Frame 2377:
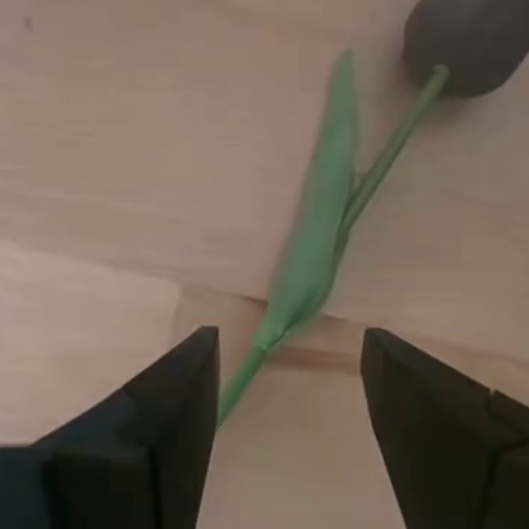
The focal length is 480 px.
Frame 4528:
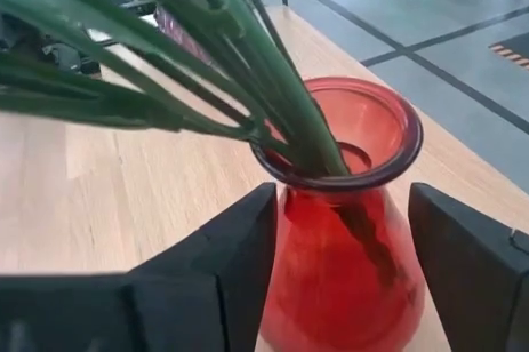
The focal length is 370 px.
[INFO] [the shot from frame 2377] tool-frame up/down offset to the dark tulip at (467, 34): up: 0.07 meters
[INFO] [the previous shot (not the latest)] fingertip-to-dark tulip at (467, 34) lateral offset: right: 0.05 meters
